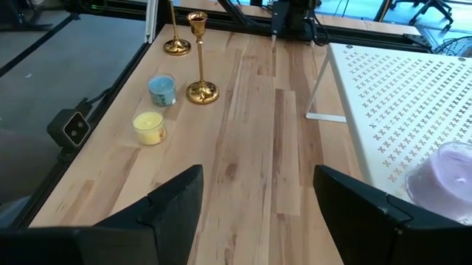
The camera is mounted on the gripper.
If the photo were read like a map with north at the top, which of the small blue candle seen at [161, 84] or the purple candle seen at [439, 180] would be further south?
the purple candle
Were the two exactly the same model, which would appear tinier in this gripper's view, the small blue candle seen at [161, 84] or the purple candle seen at [439, 180]?
the small blue candle
A card covers exactly one half of the image, left or right. Which half must it be if the purple candle seen at [439, 180] is hidden?
right
Were the wrist camera rolled upside down about its lens axis, would the small blue candle seen at [161, 84] show up to the right or left of the purple candle seen at [439, 180]?
right
With two side-by-side cameras at this spot, which would have the bigger pixel offset between views: the purple candle seen at [439, 180] or the small blue candle seen at [161, 84]?
the purple candle
Gust hitting the small blue candle seen at [161, 84] on its centre-facing side: would it move left or right in the photo?
left
